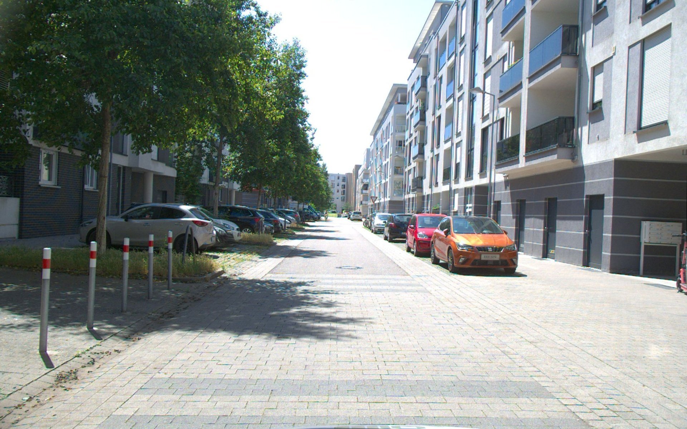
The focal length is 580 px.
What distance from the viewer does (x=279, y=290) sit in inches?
440

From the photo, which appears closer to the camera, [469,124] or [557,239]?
[557,239]

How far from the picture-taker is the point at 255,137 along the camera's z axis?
25571 mm

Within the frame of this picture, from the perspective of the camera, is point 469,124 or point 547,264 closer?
point 547,264

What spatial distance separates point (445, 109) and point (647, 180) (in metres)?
26.3

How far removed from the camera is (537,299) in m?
10.6

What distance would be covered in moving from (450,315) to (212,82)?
6774 mm

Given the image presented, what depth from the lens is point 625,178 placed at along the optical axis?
1604 centimetres

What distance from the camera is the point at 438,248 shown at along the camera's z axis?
17.0m

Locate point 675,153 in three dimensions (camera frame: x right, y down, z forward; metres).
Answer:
(9.12, -1.52, 16.14)

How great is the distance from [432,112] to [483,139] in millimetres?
16911

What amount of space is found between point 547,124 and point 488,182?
25.6ft

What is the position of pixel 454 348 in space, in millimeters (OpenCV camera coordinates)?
(1214, 1510, 6636)

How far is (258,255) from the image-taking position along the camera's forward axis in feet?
65.5

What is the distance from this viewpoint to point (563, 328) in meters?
7.97

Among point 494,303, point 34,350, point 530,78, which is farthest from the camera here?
point 530,78

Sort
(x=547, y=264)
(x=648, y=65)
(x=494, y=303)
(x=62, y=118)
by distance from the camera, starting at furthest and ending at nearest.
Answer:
(x=547, y=264)
(x=648, y=65)
(x=62, y=118)
(x=494, y=303)

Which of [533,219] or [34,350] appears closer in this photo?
[34,350]

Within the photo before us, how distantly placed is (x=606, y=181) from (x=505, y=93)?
30.4 feet

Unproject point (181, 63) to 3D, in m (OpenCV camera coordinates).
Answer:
(-3.22, -2.70, 11.10)

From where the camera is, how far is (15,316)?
7.50 metres

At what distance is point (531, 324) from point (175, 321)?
499cm

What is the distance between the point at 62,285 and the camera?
10.2 metres
